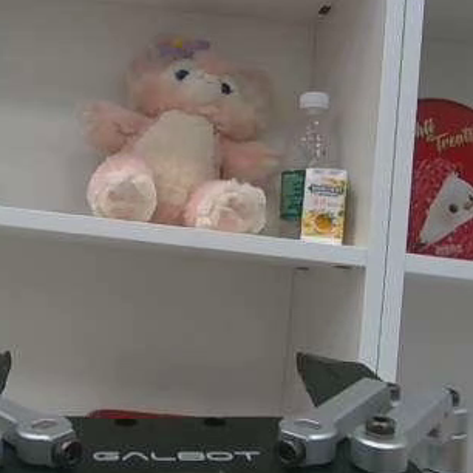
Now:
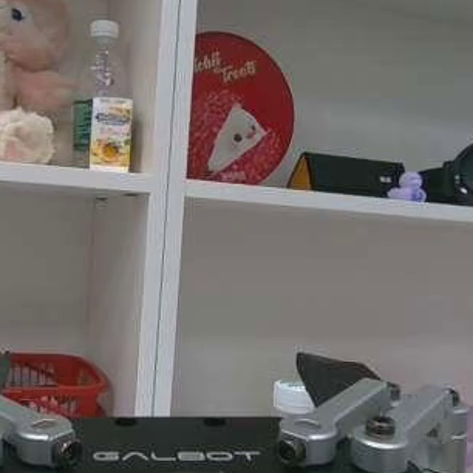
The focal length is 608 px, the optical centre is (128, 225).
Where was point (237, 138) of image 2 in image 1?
[452, 209]
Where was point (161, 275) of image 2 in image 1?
[377, 354]
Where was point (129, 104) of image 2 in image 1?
[343, 175]
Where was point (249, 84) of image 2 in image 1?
[467, 151]
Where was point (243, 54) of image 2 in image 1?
[460, 121]
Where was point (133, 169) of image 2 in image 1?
[347, 241]
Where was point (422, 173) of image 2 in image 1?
out of view
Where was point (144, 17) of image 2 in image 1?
[358, 88]
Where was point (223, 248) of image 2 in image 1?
[433, 326]
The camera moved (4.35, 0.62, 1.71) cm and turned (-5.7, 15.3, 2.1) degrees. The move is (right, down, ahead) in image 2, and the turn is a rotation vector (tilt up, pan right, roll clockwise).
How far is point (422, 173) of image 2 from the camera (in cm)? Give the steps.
Match in image 1: out of view, so can't triangulate
Depth by eye ≈ 83.8 cm
